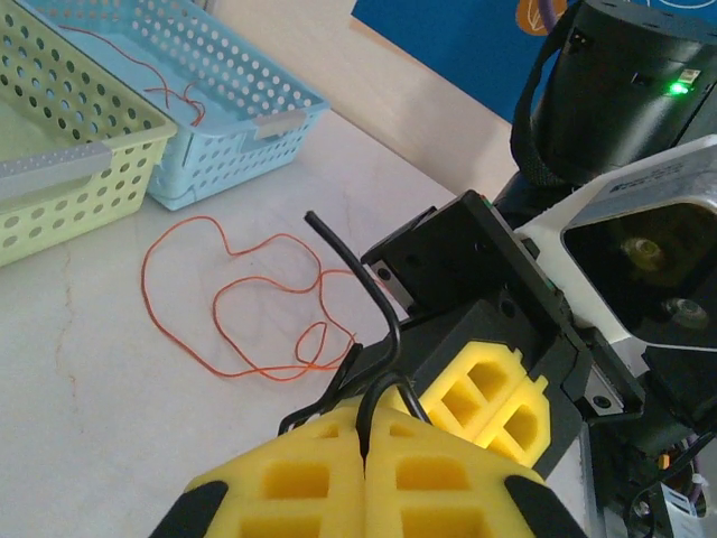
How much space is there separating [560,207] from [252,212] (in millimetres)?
323

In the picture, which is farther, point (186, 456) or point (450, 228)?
point (186, 456)

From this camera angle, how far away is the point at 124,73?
1.537ft

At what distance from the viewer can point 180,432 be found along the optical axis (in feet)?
0.797

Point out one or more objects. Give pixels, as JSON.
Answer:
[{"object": "orange cable", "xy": [147, 270]}]

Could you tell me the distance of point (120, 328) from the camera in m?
0.268

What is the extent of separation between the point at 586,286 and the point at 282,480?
11.0 centimetres

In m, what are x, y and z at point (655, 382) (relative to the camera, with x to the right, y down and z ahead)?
(0.254, 0.098, 0.374)

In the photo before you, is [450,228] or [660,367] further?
[660,367]

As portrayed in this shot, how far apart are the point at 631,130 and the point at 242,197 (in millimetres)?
333

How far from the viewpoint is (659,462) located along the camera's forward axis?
16.82 inches

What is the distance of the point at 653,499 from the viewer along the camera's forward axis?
380mm

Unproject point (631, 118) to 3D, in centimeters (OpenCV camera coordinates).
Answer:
(10.0, -5.5, 16.0)

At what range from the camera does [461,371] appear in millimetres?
118

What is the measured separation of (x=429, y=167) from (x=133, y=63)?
0.427 m

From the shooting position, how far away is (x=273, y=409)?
280mm

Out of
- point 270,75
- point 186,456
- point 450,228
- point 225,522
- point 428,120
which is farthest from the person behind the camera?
point 428,120

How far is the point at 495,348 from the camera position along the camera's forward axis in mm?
124
